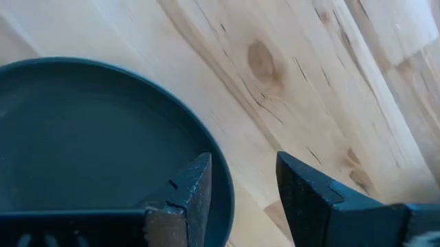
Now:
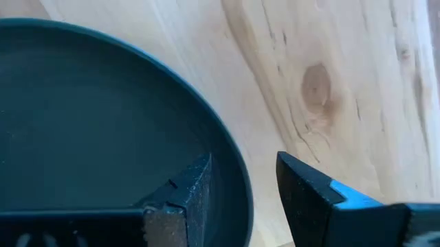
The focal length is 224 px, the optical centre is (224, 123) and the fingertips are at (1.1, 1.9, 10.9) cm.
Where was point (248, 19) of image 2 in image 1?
[189, 18]
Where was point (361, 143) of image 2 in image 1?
[313, 99]
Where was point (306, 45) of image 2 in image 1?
[242, 28]
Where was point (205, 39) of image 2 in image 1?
[159, 42]
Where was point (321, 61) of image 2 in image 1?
[258, 38]
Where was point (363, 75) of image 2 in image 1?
[296, 42]
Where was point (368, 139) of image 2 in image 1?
[318, 94]
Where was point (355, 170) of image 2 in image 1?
[316, 123]
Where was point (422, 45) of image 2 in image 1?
[337, 6]
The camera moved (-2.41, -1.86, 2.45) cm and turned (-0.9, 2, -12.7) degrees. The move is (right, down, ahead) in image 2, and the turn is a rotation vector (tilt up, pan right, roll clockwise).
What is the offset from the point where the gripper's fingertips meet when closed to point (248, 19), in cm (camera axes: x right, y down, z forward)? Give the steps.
Same point in image 1: (189, 18)
Lens distortion: small
Without the rotation = (189, 18) rotated by (0.9, -2, 12.7) degrees = (205, 7)
Parallax in x = 205 - 248 = -43 px
Pixels from centre = 205 - 224 = -19 px
Depth = (focal length * move right - pixels from centre * move ahead) / parallax = (224 * (-2.41) - (-19) * 2.45) / (-43) = (-539.84 - (-46.55)) / (-43) = -493.29 / (-43) = 11.5 cm
Right of the camera = (x - centre x) * depth / focal length = (248 - 224) * 11.5 / 224 = 1.2 cm
Down from the camera = (y - centre y) * depth / focal length = (19 - 123) * 11.5 / 224 = -5.3 cm
From the fingertips = (right, down, depth) - fingertips = (1.2, -5.3, 11.5) - (1.1, 1.9, 10.9) = (0.1, -7.2, 0.6) cm
Would the fingertips close on that exact spot? no
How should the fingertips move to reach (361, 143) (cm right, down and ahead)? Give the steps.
Same point in image 1: (313, 99)
Lens distortion: small
Without the rotation = (313, 99) rotated by (0.9, -2, 12.7) degrees = (308, 115)
Parallax in x = 308 - 361 = -53 px
Pixels from centre = 308 - 224 = 84 px
Depth = (focal length * move right - pixels from centre * move ahead) / parallax = (224 * (-2.41) - 84 * 2.45) / (-53) = (-539.84 - 205.8) / (-53) = -745.64 / (-53) = 14.1 cm
Right of the camera = (x - centre x) * depth / focal length = (361 - 224) * 14.1 / 224 = 8.6 cm
Down from the camera = (y - centre y) * depth / focal length = (143 - 123) * 14.1 / 224 = 1.3 cm
From the fingertips = (right, down, depth) - fingertips = (8.6, 1.3, 14.1) - (1.1, 1.9, 10.9) = (7.5, -0.6, 3.2) cm
Would the fingertips close on that exact spot? no
